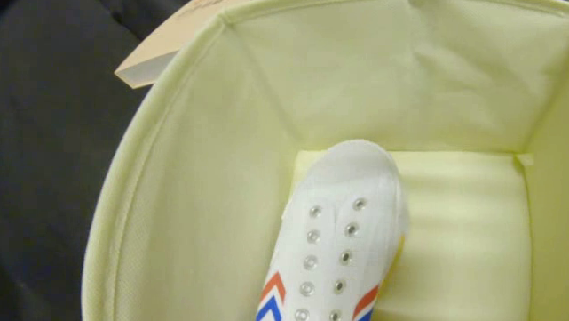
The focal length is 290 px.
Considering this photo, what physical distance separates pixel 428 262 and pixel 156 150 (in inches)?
7.55

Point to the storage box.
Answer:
(172, 237)

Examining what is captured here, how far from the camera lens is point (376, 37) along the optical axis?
128mm

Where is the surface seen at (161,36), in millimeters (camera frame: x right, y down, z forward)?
(-149, -164, 269)

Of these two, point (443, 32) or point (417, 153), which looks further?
point (417, 153)

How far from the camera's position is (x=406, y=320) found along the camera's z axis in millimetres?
156

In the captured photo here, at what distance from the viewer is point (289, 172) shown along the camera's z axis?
224mm

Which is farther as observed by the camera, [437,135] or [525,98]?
[437,135]

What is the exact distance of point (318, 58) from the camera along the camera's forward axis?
0.495 ft

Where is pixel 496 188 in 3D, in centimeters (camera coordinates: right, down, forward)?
(16.4, 1.9, 17.9)

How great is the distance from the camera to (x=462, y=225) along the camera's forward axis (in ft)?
0.59

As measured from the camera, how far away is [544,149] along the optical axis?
0.439ft

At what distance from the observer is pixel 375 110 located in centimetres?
17.9

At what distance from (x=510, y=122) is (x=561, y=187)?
0.06 meters

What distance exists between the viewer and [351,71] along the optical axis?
0.507ft

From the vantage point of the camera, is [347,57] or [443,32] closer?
[443,32]

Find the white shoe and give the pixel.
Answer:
(331, 256)

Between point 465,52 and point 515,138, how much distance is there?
3.87 inches

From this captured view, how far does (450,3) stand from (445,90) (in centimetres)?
6.8
